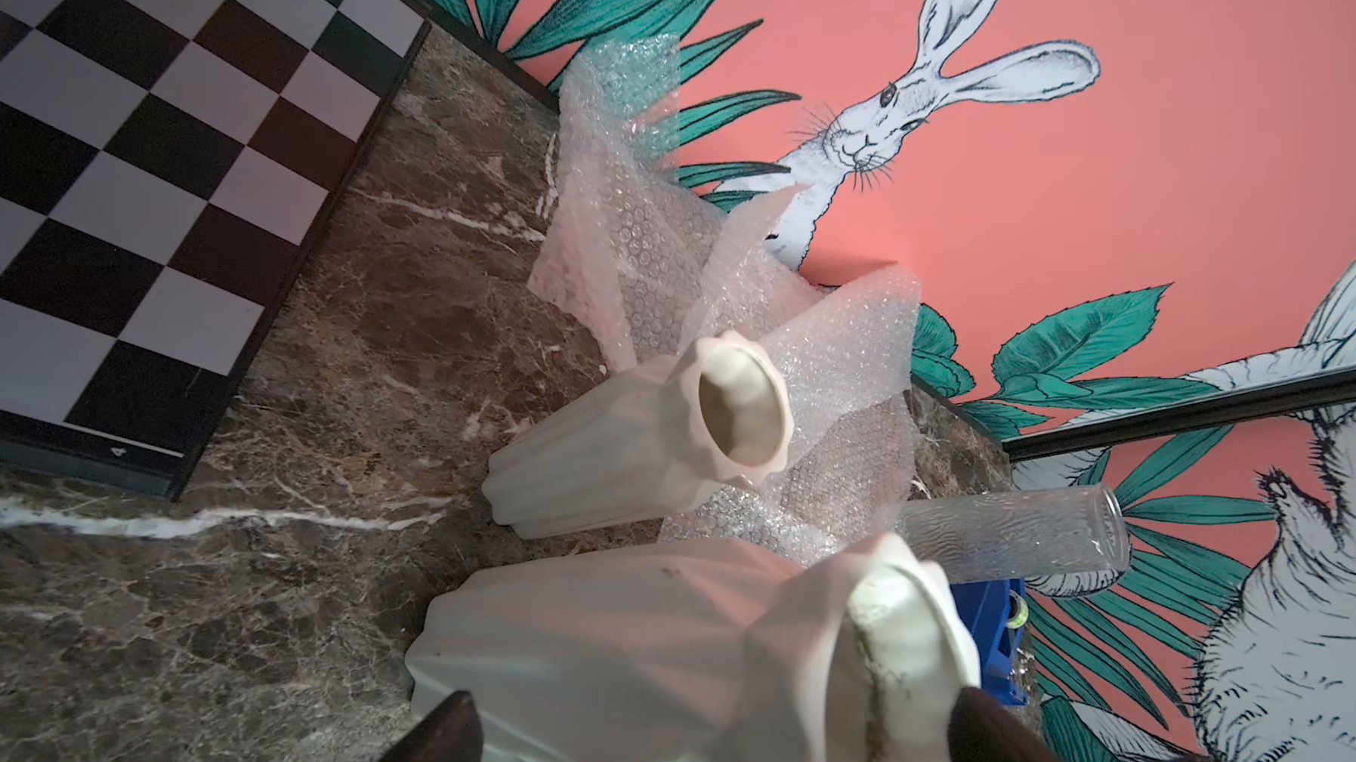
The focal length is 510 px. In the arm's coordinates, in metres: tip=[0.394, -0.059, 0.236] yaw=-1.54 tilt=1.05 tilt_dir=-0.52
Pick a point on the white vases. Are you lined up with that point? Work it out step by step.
White vases: at (619, 449)
Going straight down, the gripper lands at: (540, 686)
Error right in the image: about 0.023 m
Error up in the image: about 0.073 m
Image right, in the arm's axes = (cos(yaw), sin(yaw)) = (cos(-1.54), sin(-1.54)) = (0.031, -1.000)
Image up, in the arm's axes = (-sin(yaw), cos(yaw)) = (1.000, 0.031)
Move = error right * image right + error up * image up = 0.023 * (0.031, -1.000) + 0.073 * (1.000, 0.031) = (0.074, -0.021) m
Target = tip + move = (0.394, -0.059) + (0.074, -0.021) = (0.468, -0.080) m
Distance to move = sqrt(0.074^2 + (-0.021)^2) = 0.077 m
Lined up (within 0.02 m)? 0.077 >= 0.02, so no
